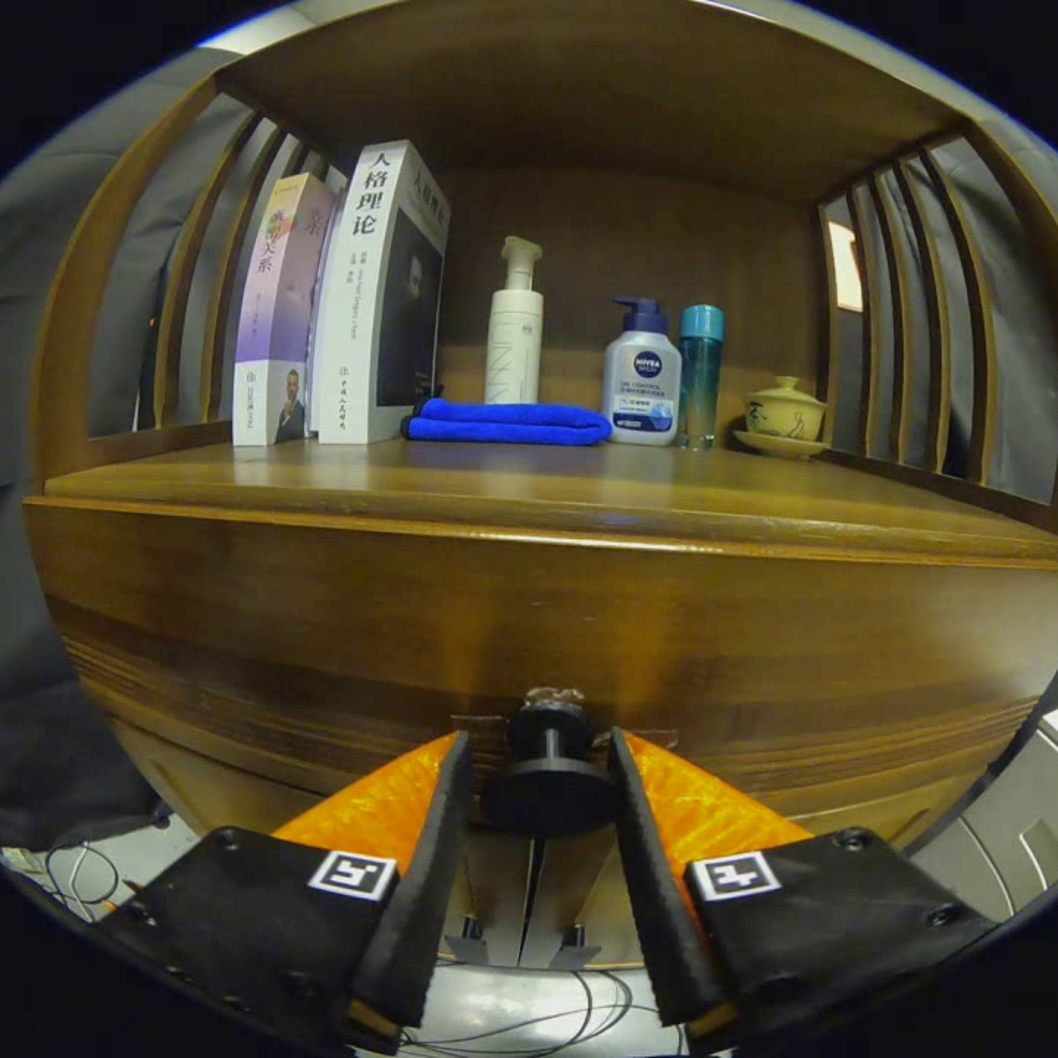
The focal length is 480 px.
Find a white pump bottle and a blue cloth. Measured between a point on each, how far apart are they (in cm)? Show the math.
White pump bottle: at (516, 303), depth ≈ 33.5 cm
Blue cloth: at (516, 423), depth ≈ 31.2 cm
Difference in the image plane ≈ 12.7 cm
Depth difference = 33.5 - 31.2 = 2.3 cm
Distance = sqrt(difference in the image plane^2 + depth difference^2) = sqrt(12.7^2 + 2.3^2) = 12.9 cm
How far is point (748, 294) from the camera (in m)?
0.412
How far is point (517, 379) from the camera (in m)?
0.351
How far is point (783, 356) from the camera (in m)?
0.431
